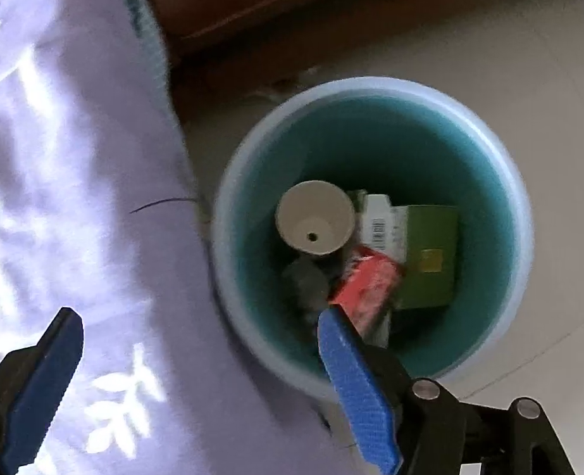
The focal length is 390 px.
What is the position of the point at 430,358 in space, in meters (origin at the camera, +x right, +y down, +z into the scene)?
(0.112, 0.093, 0.281)

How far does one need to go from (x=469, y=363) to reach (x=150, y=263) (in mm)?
215

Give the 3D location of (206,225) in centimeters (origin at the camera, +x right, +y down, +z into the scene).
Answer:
(-6.3, -0.9, 28.5)

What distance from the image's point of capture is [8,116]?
0.817 feet

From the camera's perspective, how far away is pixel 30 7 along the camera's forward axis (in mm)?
282

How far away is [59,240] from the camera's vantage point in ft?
0.715

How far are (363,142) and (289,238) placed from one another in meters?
0.111

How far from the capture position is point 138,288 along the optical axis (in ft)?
0.677

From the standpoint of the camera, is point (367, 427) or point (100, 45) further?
point (100, 45)

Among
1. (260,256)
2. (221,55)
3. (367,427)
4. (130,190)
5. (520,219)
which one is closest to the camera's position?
(367,427)

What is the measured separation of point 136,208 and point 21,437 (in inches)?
7.06

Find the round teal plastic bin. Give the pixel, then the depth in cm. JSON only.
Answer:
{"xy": [517, 249], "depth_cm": 24.8}

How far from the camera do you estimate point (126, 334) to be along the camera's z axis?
20.1 centimetres

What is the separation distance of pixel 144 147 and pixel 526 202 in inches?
10.85

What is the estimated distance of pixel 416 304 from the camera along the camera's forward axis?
35.5 centimetres

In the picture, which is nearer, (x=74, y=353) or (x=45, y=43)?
(x=74, y=353)

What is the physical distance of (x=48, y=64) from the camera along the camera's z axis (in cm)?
24.7

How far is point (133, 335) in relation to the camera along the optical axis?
200mm
